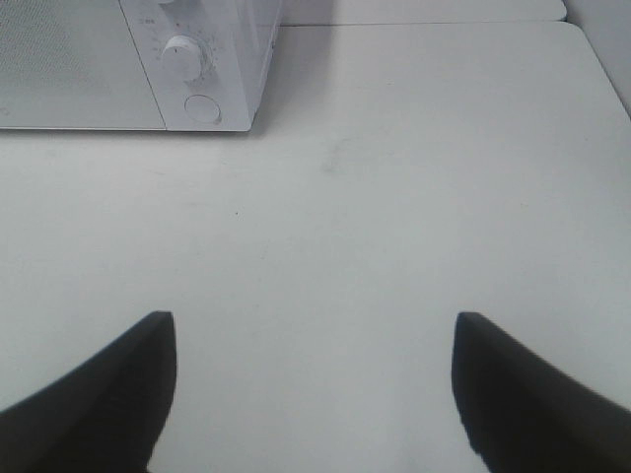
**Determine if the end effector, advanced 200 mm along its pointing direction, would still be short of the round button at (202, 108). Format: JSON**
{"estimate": true}

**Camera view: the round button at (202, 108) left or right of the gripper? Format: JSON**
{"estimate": "left"}

